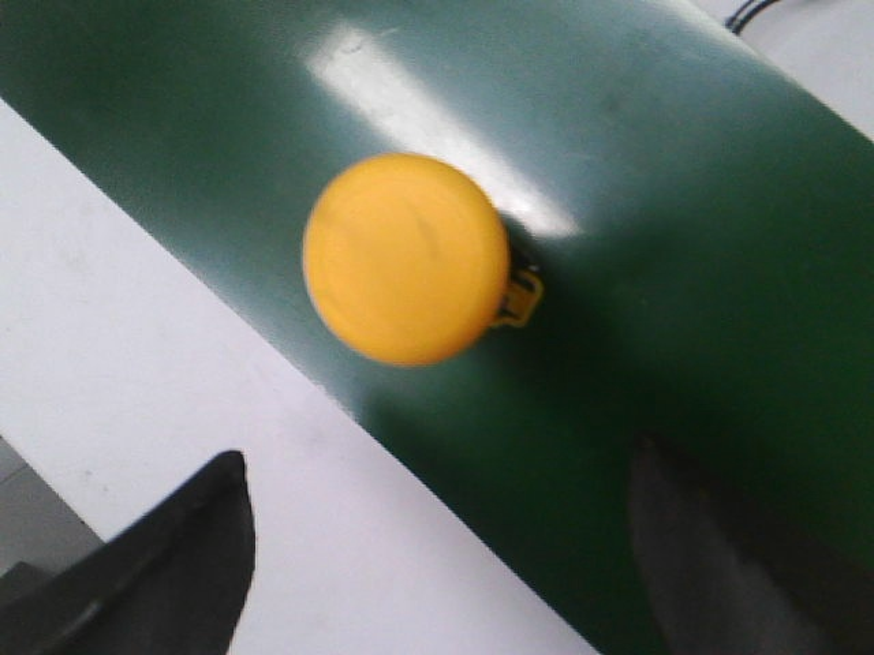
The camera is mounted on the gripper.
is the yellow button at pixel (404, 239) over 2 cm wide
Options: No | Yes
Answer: Yes
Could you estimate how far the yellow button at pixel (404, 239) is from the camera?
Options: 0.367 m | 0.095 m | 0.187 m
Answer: 0.095 m
